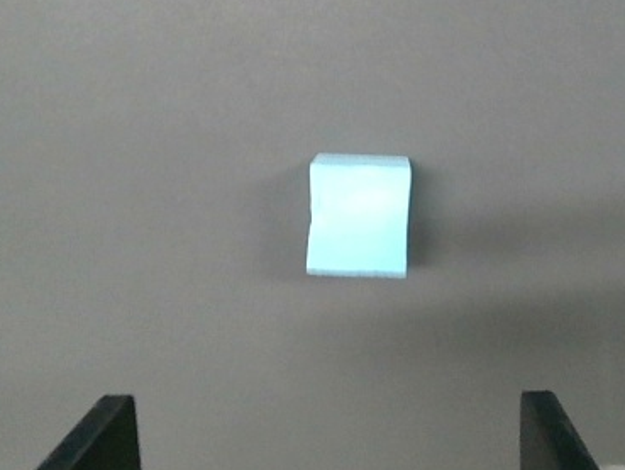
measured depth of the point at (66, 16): 0.413 metres.
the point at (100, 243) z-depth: 0.443 metres.
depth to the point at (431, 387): 0.442 metres.
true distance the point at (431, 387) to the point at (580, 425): 0.105 metres.
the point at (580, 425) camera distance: 0.438 metres.
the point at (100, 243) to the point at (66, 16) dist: 0.145 metres.
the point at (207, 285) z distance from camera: 0.442 metres.
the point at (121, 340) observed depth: 0.457 metres.
